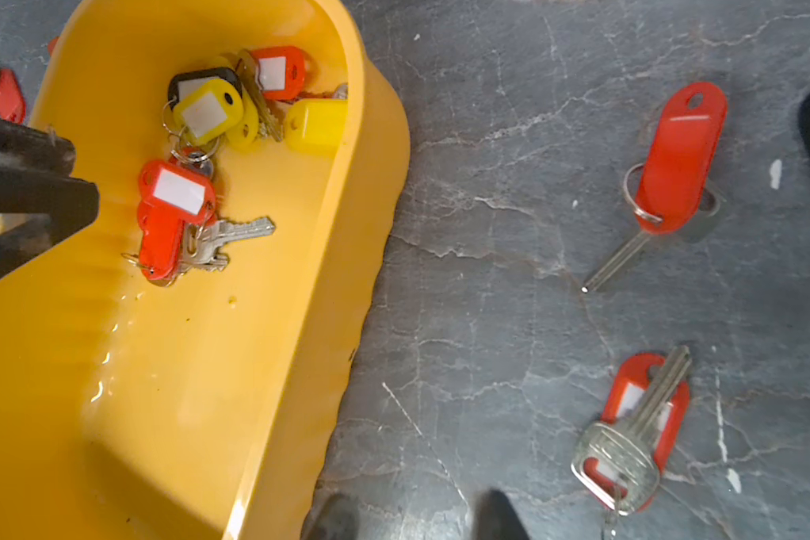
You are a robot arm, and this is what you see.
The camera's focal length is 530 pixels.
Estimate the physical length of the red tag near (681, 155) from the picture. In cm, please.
around 5.0 centimeters
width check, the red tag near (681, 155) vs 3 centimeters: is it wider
nope
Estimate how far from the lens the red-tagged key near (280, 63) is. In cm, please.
around 24.5 centimeters
